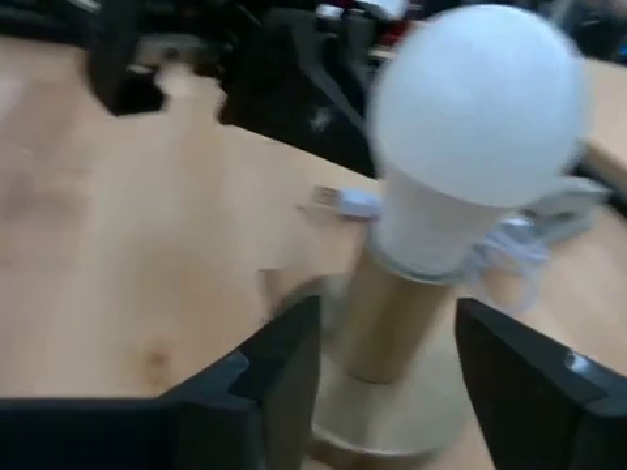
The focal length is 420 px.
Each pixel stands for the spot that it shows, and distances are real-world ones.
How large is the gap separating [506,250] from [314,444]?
20.0 cm

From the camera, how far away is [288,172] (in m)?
0.320

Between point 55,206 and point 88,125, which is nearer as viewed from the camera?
point 55,206

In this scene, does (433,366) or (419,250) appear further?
(433,366)

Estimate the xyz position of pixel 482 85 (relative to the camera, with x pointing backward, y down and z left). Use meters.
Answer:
(-0.095, -0.035, -0.040)

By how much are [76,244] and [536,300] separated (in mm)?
264

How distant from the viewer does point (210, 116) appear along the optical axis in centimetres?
37.0

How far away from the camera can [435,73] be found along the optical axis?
99 mm

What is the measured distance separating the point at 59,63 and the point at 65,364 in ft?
1.074

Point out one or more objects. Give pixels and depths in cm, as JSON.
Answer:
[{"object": "lightbulb", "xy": [478, 106], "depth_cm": 9.6}]

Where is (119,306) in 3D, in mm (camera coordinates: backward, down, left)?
(-200, 33, 89)

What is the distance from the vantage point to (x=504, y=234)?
0.985 ft

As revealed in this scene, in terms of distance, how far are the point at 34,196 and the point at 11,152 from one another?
52mm

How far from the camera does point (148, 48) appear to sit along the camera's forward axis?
0.166m

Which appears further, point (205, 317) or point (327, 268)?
point (327, 268)

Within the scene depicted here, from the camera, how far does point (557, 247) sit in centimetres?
30.5

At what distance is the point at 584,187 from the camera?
0.998 feet

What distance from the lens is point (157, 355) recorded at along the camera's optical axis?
0.183m
